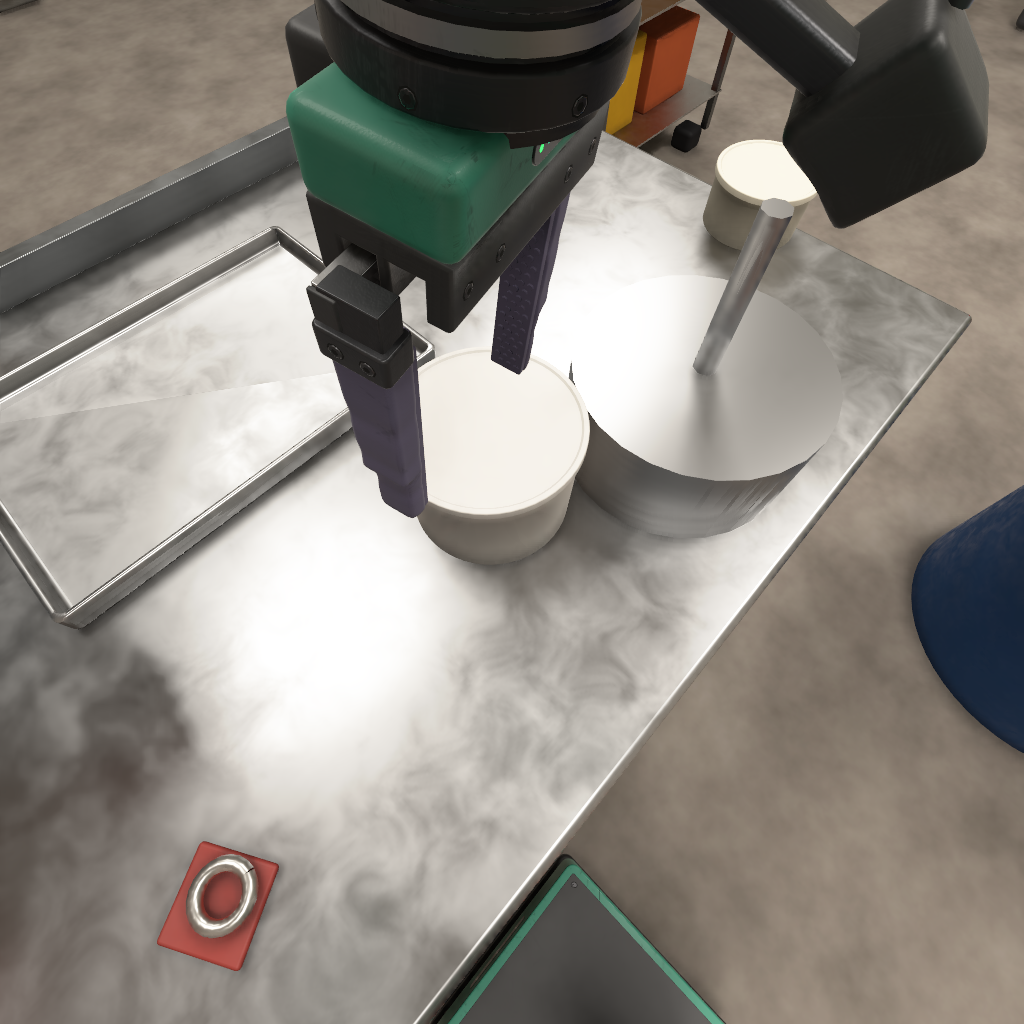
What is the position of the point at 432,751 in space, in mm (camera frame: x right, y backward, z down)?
(-70, -473, 212)

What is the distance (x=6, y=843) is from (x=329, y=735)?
267mm

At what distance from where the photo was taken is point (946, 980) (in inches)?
43.28

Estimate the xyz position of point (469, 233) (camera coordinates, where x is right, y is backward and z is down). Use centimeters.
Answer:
(-0.9, -10.9, -5.7)

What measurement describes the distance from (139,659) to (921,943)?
61.79 inches

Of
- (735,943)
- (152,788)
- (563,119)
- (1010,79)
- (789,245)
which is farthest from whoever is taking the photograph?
(1010,79)

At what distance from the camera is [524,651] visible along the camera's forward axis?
51.3 centimetres

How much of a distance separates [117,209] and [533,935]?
131.8cm

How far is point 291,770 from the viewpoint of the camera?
466 millimetres

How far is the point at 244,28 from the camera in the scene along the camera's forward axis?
2.980m

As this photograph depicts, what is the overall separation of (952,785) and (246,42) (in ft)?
14.361

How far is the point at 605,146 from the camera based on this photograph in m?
0.899

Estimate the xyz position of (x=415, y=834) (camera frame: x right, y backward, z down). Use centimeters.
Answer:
(-8.0, -44.4, 26.8)

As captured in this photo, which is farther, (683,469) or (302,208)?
(302,208)

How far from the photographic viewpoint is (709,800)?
4.094 feet

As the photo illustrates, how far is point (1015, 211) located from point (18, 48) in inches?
195.76

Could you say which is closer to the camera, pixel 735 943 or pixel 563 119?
pixel 563 119

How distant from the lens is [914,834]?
121.7cm

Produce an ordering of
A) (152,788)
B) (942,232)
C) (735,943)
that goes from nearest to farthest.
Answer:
(152,788) < (735,943) < (942,232)

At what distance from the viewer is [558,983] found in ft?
2.982

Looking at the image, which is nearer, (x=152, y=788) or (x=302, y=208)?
(x=152, y=788)

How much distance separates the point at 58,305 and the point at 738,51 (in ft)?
11.733

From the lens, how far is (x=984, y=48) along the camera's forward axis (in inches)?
113.79
